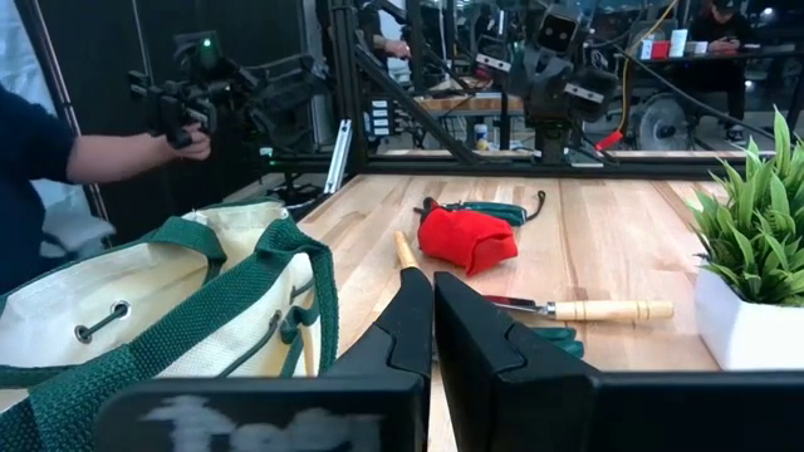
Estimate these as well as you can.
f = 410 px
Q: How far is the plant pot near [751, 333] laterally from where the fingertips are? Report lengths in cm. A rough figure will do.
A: 22 centimetres to the right
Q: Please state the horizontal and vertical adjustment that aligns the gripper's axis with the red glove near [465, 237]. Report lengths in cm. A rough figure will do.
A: 6 centimetres to the right, 11 centimetres down
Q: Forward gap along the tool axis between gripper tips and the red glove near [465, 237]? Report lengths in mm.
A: Approximately 298 millimetres
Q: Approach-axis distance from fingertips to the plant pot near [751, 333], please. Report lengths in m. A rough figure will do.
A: Approximately 0.13 metres
